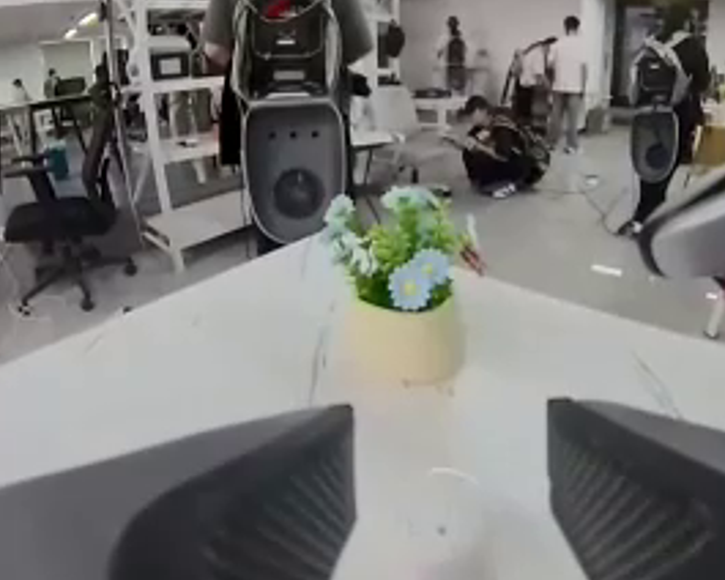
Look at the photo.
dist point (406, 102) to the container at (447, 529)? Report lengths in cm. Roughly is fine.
approx. 324 centimetres
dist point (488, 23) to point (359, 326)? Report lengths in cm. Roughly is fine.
approx. 557 centimetres
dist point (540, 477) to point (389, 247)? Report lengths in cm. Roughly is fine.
approx. 24 centimetres
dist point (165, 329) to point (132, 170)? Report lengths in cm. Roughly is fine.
approx. 238 centimetres
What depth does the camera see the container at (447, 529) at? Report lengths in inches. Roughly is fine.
approx. 11 inches
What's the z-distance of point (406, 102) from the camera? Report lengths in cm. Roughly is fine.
approx. 304 centimetres
